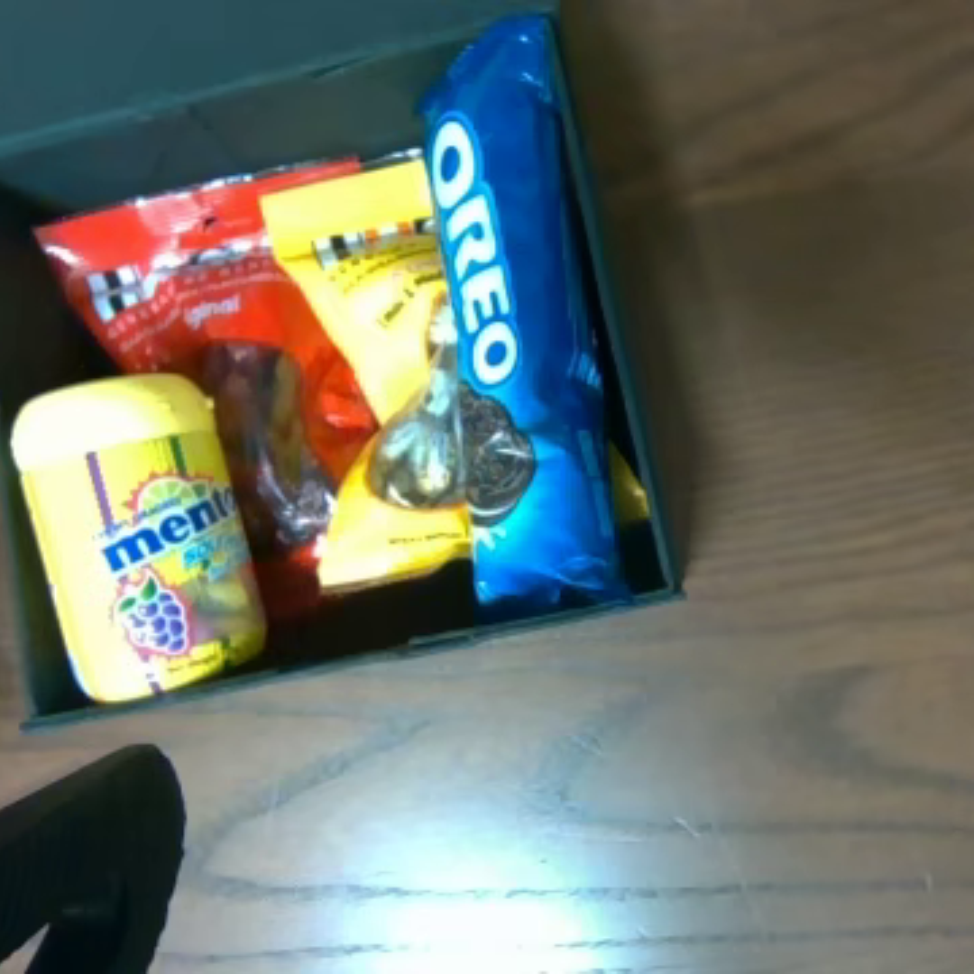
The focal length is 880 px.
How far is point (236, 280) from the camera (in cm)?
30.4
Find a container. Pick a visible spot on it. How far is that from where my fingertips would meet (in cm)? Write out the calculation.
Where the fingertips would meet: pixel (593, 805), depth ≈ 9.5 cm
Container: pixel (120, 455), depth ≈ 24.5 cm
Ahead = object depth − fingertip depth = 24.5 − 9.5 = 15.0 cm
Right of the fingertips ≈ -13.3 cm
Down from the fingertips ≈ -4.2 cm
Distance = √(ahead² + right² + down²) = √(15.0² + (-13.3)² + (-4.2)²) = 20.5 cm
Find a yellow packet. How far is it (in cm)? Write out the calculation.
Position in the image: (347, 225)
Opposite edges: (344, 178), (407, 576)
Span in the image = √((407 − 344)² + (576 − 178)²) = 403 px
Physical span ≈ 14.2 cm
Distance from the camera = focal length × physical span ÷ span in the image = 880 × 14.2 ÷ 403 = 31.0 cm
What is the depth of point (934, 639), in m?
0.312
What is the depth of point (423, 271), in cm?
29.2
